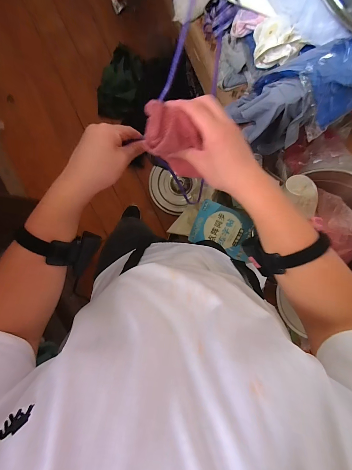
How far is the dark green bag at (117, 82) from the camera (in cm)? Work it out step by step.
Opposite edges: (127, 46), (108, 118)
Real size: about 40.6 cm
Apparent size = sqrt((127 - 108)^2 + (118 - 46)^2) = 74 px
Focal length: about 250 px
Distance = focal length * real size / apparent size = 250 * 40.6 / 74 = 137.2 cm
